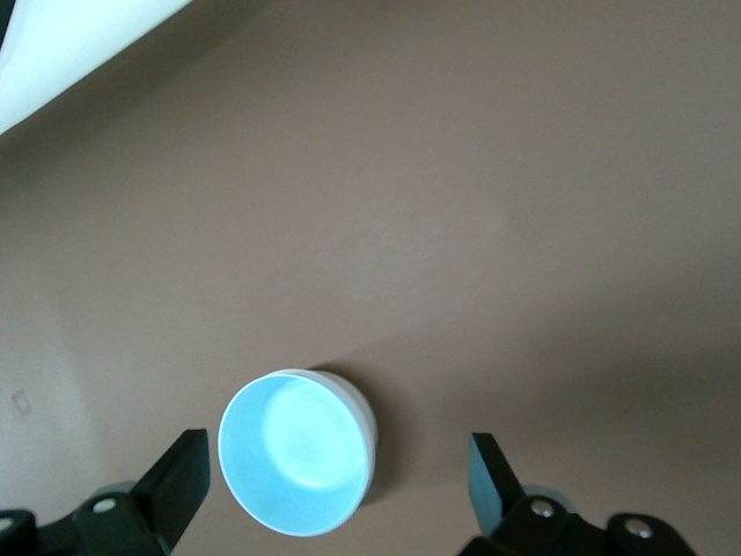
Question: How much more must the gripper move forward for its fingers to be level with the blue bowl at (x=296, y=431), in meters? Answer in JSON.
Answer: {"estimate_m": 0.195}

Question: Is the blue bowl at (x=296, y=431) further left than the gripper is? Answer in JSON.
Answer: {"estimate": true}

